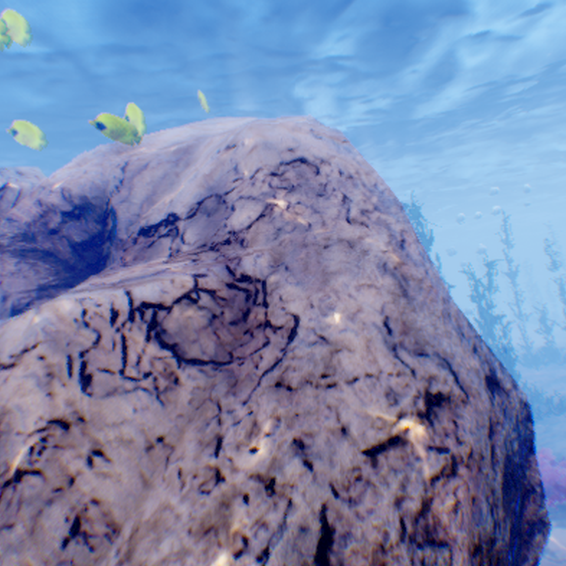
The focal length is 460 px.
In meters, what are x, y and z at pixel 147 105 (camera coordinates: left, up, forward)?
(5.44, 7.20, 18.05)

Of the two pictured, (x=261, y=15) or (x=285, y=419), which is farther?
(x=261, y=15)

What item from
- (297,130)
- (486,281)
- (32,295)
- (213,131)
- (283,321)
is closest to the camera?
(283,321)

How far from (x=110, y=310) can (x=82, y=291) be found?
1.38ft

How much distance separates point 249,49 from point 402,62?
6.11 m

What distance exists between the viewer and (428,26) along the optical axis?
47.9 feet

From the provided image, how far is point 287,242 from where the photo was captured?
3.55 metres

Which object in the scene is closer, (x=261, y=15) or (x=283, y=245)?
(x=283, y=245)

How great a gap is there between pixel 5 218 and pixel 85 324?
10.5 ft

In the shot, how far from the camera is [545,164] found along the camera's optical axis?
35284 millimetres

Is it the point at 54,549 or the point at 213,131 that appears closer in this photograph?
the point at 54,549

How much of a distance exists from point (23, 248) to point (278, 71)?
13.8 metres

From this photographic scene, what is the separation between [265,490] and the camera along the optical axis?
237 centimetres

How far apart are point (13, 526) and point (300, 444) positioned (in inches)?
54.8

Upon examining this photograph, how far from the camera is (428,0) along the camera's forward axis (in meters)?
13.2

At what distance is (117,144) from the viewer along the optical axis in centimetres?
607

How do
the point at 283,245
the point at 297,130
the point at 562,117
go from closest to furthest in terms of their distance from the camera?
the point at 283,245, the point at 297,130, the point at 562,117

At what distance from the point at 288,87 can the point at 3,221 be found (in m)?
14.9

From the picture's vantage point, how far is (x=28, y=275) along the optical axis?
5258mm

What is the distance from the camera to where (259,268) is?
11.1ft

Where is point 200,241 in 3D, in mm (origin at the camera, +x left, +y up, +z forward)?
(718, 388, 4077)

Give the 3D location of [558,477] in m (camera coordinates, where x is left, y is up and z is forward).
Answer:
(-5.12, -3.54, 8.85)

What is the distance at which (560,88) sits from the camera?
823 inches
